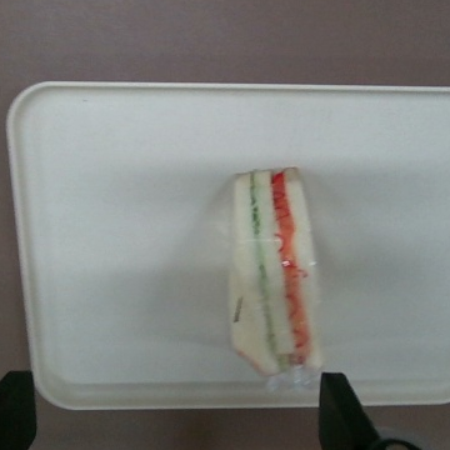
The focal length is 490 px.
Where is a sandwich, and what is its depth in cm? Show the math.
Position in the image: (273, 273)
Endpoints: (269, 171), (277, 384)
Span in the image = √((277 − 269)² + (384 − 171)²) = 213 px
Actual span ≈ 15.2 cm
Distance from the camera = focal length × actual span / span in the image = 490 × 15.2 / 213 = 35.0 cm
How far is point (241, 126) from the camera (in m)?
0.357
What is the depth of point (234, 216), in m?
0.375
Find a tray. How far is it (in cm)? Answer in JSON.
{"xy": [125, 179], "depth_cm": 36.4}
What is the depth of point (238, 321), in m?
0.331
